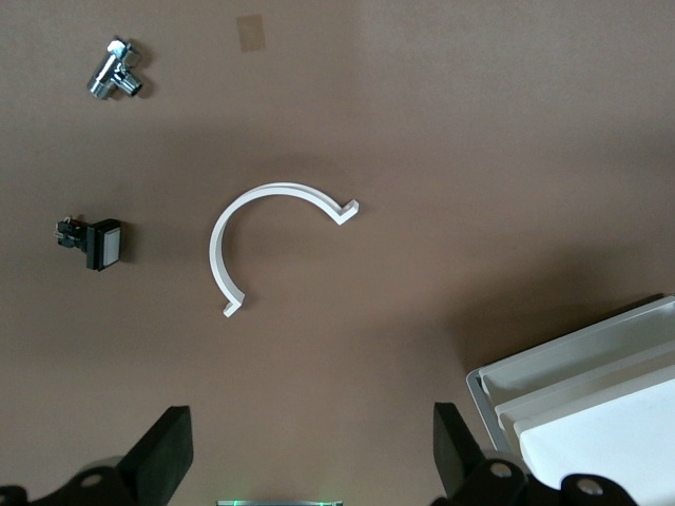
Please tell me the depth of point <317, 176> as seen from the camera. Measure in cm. 43.0 centimeters
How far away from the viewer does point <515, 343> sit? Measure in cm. 51.7 centimeters
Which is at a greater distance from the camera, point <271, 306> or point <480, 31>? Point <271, 306>
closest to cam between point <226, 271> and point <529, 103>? Point <529, 103>
